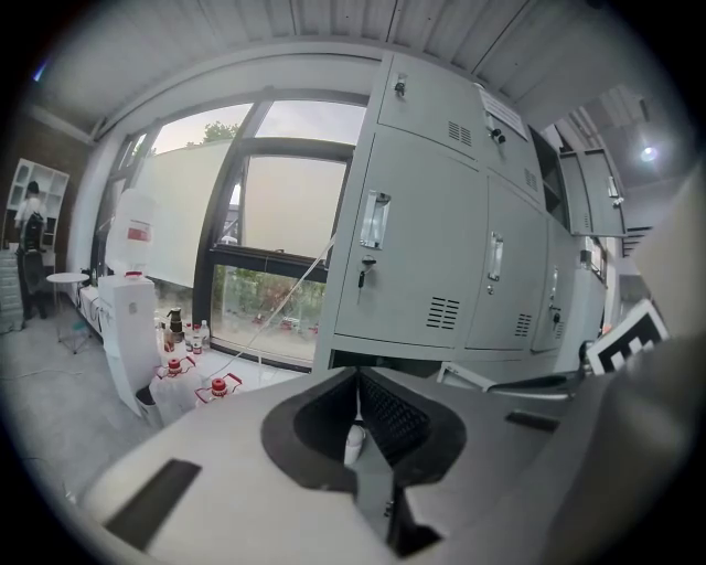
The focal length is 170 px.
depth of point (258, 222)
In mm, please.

952 millimeters

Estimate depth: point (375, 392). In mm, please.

85 millimeters

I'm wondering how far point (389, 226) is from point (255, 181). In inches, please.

45.1 inches

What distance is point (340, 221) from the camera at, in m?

0.284 meters

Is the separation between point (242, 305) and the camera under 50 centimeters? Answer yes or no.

no

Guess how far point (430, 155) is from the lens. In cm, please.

29.1 centimeters

